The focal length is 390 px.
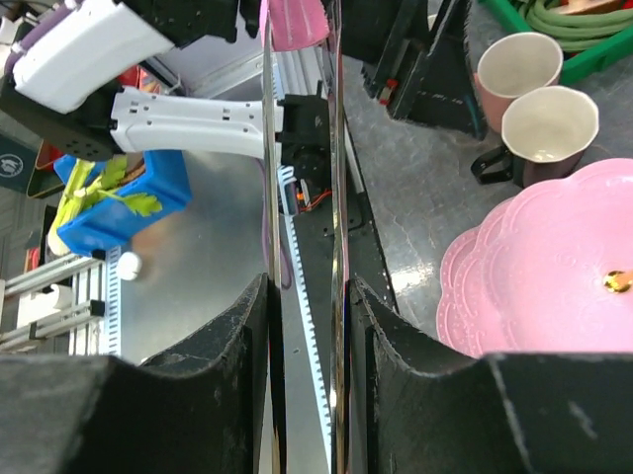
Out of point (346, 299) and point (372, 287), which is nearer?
point (346, 299)

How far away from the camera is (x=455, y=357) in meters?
0.07

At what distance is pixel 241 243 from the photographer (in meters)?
0.61

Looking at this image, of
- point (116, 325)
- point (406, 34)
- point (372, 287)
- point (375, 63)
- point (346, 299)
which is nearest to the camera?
point (346, 299)

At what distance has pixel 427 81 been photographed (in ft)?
0.93

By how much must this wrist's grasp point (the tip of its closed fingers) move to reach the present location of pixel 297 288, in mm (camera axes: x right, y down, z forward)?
(-23, 54, 405)

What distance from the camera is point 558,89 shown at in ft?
1.25

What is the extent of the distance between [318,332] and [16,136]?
2.37 metres

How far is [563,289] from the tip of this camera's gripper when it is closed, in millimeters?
192

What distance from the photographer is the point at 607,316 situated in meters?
0.24

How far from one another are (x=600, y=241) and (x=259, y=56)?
656 mm

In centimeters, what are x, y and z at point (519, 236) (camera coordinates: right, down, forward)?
(14.0, -0.1, 26.3)

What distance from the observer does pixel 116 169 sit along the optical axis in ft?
2.02

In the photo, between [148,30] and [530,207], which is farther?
[148,30]

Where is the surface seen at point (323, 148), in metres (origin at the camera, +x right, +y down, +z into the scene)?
(0.011, -0.107, 0.463)

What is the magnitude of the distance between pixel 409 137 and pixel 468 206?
13.5cm

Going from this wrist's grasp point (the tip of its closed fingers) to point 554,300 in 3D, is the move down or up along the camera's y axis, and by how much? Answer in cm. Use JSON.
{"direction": "down", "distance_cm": 2.3}

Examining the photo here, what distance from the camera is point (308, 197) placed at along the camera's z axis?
0.59m

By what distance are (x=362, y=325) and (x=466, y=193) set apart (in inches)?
17.77

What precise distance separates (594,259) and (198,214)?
57.1cm

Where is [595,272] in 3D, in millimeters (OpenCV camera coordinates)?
(181, 22, 246)

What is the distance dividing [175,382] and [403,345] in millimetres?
55

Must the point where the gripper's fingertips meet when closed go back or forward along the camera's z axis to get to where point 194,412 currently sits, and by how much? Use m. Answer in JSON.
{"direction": "back", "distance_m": 0.102}

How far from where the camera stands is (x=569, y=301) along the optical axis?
24.6 centimetres

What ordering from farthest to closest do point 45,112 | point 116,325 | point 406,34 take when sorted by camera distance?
1. point 116,325
2. point 45,112
3. point 406,34

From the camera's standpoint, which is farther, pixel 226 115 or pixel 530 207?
pixel 226 115

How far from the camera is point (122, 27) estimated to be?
29.6 cm
